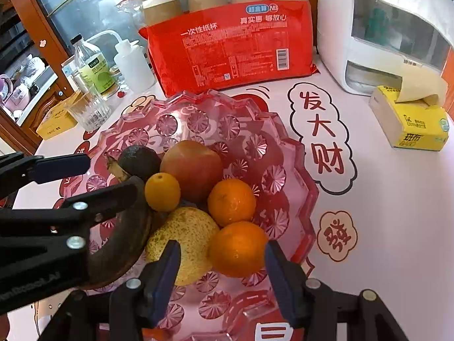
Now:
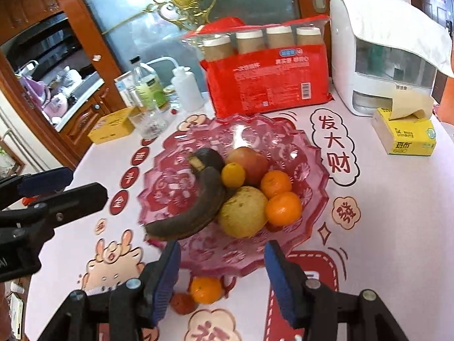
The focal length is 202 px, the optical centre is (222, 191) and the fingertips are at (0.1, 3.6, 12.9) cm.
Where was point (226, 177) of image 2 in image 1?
[150, 196]
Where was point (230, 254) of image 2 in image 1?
[168, 306]
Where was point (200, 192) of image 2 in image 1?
[118, 220]
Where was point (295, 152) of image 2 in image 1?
[264, 147]
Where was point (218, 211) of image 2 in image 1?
[142, 250]
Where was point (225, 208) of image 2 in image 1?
[151, 246]
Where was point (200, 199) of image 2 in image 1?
[116, 232]
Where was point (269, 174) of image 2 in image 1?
[221, 186]
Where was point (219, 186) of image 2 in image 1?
[142, 209]
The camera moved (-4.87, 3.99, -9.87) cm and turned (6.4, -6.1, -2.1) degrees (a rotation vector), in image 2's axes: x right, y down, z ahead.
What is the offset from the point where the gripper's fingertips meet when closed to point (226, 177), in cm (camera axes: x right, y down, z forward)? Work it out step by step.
Same point in image 1: (150, 196)
Lens distortion: small
Corrected for the turn = (150, 196) rotated by (-6.4, 6.1, 2.1) degrees = (172, 216)
Parallax in x = 172 - 226 = -54 px
Pixels from centre = 172 - 222 = -50 px
Depth = (focal length × move right - pixels from centre × move ahead) / parallax = (202 × (-4.87) - (-50) × (-9.87)) / (-54) = (-983.74 - 493.5) / (-54) = -1477.24 / (-54) = 27.4 cm
Right of the camera = (x - centre x) × depth / focal length = (226 - 222) × 27.4 / 202 = 0.5 cm
Down from the camera = (y - centre y) × depth / focal length = (177 - 191) × 27.4 / 202 = -1.9 cm
Offset = (right, down, depth) - fingertips = (0.5, -1.9, 27.4) - (0.1, 3.6, 12.9) = (0.4, -5.5, 14.5) cm
Between the fingers? no
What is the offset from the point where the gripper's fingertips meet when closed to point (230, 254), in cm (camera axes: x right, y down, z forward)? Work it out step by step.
Same point in image 1: (168, 306)
Lens distortion: too large to triangulate
Depth ≈ 23.6 cm
Right of the camera ≈ 1.0 cm
Down from the camera ≈ 7.6 cm
Offset = (right, down, depth) - fingertips = (1.0, 7.6, 23.6) - (0.1, 3.6, 12.9) = (0.9, 4.0, 10.7) cm
Between the fingers? no
